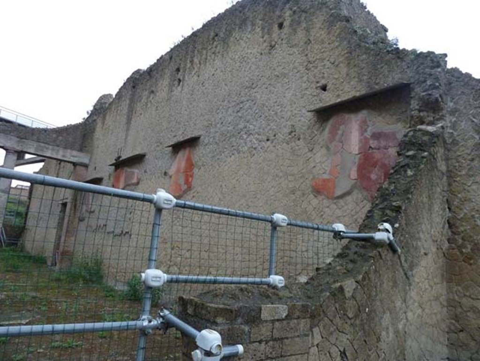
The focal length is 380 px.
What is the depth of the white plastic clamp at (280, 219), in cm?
276.0
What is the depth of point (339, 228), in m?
3.334
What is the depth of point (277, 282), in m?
2.729
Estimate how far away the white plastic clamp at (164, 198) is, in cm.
212.1
